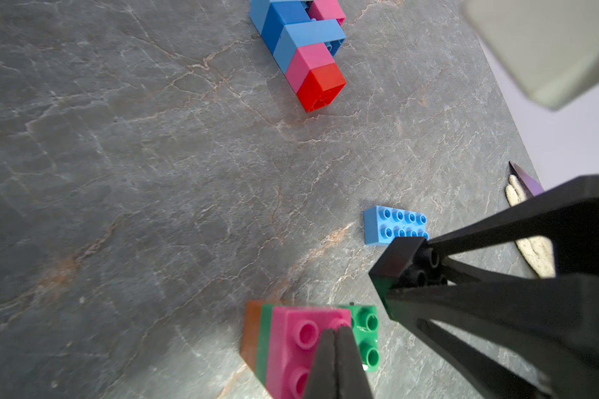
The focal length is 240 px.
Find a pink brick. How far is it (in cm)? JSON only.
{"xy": [312, 56], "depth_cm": 19.9}
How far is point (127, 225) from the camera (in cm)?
13.6
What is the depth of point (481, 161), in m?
0.379
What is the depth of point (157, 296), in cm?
13.6
